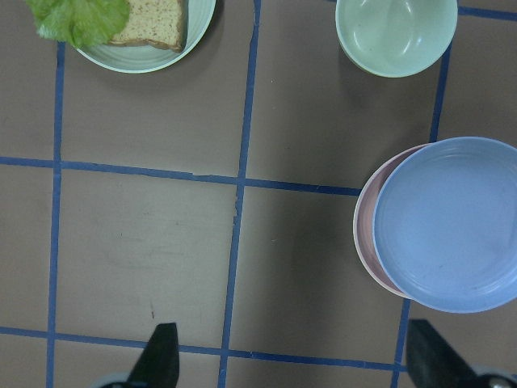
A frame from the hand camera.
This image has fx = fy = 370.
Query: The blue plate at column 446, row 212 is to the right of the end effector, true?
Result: Yes
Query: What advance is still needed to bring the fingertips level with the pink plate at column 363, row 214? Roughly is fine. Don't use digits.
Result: Thirteen inches
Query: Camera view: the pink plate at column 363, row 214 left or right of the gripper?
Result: Right
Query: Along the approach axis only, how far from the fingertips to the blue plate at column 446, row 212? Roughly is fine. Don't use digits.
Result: Thirteen inches
